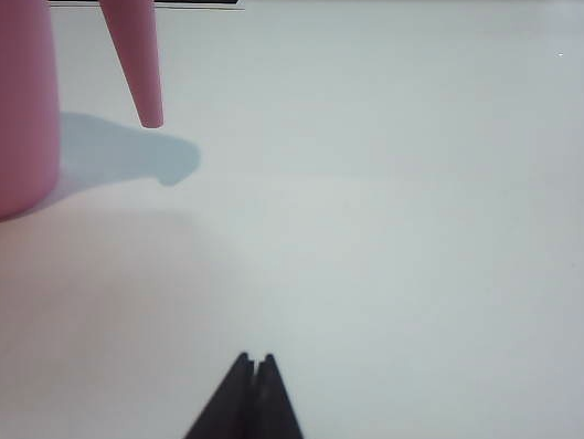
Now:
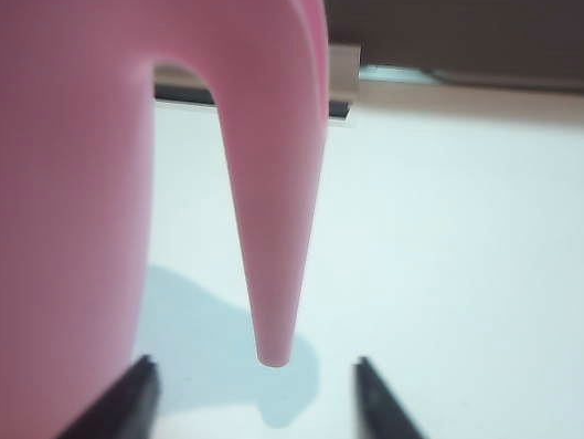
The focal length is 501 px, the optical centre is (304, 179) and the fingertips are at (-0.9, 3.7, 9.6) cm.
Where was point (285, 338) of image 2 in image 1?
[154, 97]
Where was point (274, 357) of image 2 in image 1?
[150, 121]
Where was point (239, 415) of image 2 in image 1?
[140, 183]
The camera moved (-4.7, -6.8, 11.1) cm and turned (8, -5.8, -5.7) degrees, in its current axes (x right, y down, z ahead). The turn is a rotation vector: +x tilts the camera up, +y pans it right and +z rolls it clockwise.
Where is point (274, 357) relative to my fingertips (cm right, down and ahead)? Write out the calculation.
In image 1: (150, 121)
Lens distortion: small
Corrected for the turn = (150, 121) rotated by (-8, 5.8, 5.7) degrees = (208, 180)
Shift in y = 180 - 357 = -177 px
Pixels from centre = 180 - 179 = 1 px
Depth = (focal length * move down - pixels from centre * move ahead) / shift = (501 * (-6.8) - 1 * 11.1) / (-177) = (-3406.8 - 11.1) / (-177) = -3417.9 / (-177) = 19.3 cm
Right of the camera = (x - centre x) * depth / focal length = (274 - 304) * 19.3 / 501 = -1.2 cm
Down from the camera = (y - centre y) * depth / focal length = (357 - 179) * 19.3 / 501 = 6.9 cm
From the fingertips = (right, down, depth) - fingertips = (-1.2, 6.9, 19.3) - (-0.9, 3.7, 9.6) = (-0.3, 3.2, 9.7) cm
Is that point where the fingertips would close? no
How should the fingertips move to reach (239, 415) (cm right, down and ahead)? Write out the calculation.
In image 1: (140, 183)
Lens distortion: small
Corrected for the turn = (140, 183) rotated by (-8, 5.8, 5.7) degrees = (190, 239)
Shift in y = 239 - 415 = -176 px
Pixels from centre = 239 - 179 = 60 px
Depth = (focal length * move down - pixels from centre * move ahead) / shift = (501 * (-6.8) - 60 * 11.1) / (-176) = (-3406.8 - 666) / (-176) = -4072.8 / (-176) = 23.1 cm
Right of the camera = (x - centre x) * depth / focal length = (239 - 304) * 23.1 / 501 = -3.0 cm
Down from the camera = (y - centre y) * depth / focal length = (415 - 179) * 23.1 / 501 = 10.9 cm
From the fingertips = (right, down, depth) - fingertips = (-3.0, 10.9, 23.1) - (-0.9, 3.7, 9.6) = (-2.1, 7.2, 13.5) cm
Is that point where the fingertips would close? no
